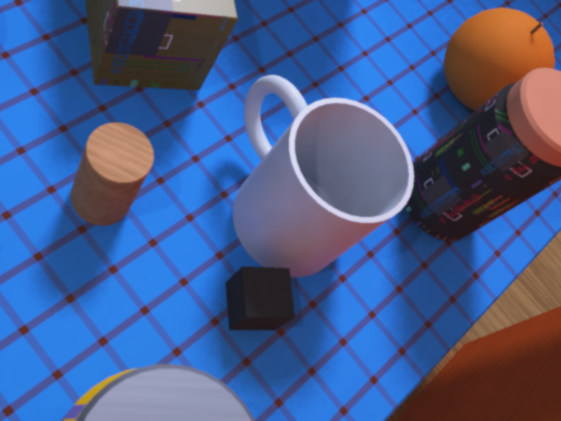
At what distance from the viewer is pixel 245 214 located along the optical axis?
411 mm

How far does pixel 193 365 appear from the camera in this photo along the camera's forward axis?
1.257 feet

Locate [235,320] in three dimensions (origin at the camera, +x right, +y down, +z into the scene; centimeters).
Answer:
(-2.5, 6.0, 39.2)

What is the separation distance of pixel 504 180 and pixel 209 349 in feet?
0.627

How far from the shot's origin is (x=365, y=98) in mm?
511

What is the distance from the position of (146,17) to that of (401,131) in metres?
0.212

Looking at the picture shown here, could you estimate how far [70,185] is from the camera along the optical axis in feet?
1.301

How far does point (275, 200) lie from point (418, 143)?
175 mm

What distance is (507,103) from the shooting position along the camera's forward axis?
0.397 m

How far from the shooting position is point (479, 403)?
3.138 feet

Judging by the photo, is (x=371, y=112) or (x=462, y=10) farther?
(x=462, y=10)

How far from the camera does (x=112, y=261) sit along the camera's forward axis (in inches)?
15.30

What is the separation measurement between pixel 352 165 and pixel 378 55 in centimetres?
14.2

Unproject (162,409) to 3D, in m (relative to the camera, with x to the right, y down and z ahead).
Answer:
(-0.038, 0.064, 0.230)

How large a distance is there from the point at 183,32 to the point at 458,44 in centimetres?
21.4

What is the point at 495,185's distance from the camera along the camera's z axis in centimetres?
41.6

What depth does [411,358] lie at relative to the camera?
43.9 cm

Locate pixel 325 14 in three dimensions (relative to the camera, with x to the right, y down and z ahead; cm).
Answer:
(3.4, -14.5, 53.0)
